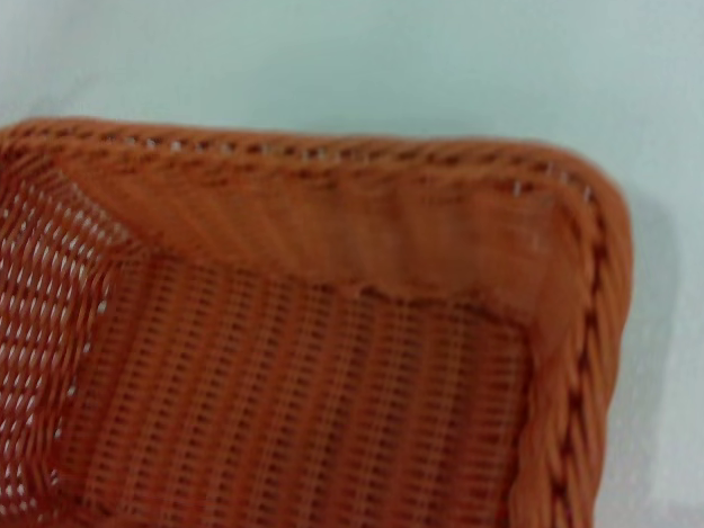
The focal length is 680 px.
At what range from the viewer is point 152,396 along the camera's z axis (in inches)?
12.92

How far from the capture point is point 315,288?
322 millimetres

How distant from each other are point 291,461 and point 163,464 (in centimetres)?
6.3

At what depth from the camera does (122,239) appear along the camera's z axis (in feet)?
1.129

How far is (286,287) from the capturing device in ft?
1.067

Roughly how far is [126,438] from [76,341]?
5.6 centimetres

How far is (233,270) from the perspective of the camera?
336mm

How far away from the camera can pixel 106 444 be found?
0.328 meters

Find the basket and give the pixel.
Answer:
[328,364]

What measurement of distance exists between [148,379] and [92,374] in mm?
31

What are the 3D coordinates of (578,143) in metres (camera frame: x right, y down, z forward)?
(0.101, -0.054, 0.306)

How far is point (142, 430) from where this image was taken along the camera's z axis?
0.324m

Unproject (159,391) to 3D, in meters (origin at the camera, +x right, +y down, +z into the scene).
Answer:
(-0.092, 0.061, 0.328)

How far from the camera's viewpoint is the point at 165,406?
1.065ft
